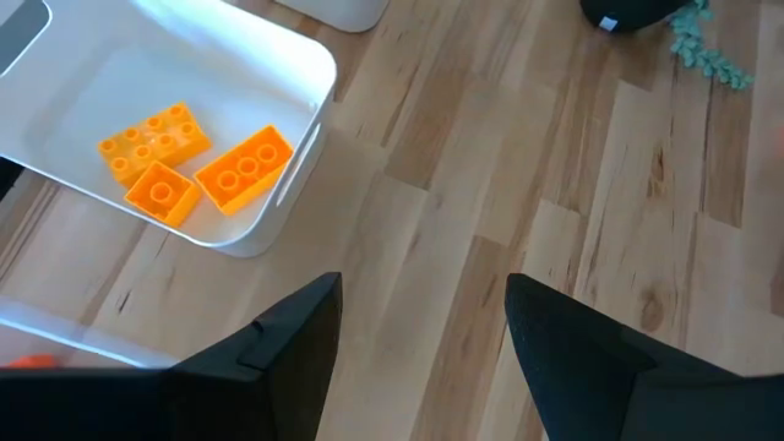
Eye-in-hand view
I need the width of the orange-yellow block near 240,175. 3.4 centimetres wide.
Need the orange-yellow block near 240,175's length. I'd put the orange-yellow block near 240,175 at 6.4 centimetres.
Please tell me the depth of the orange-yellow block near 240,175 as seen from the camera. The camera is 27.1 centimetres from the orange-yellow block near 240,175.
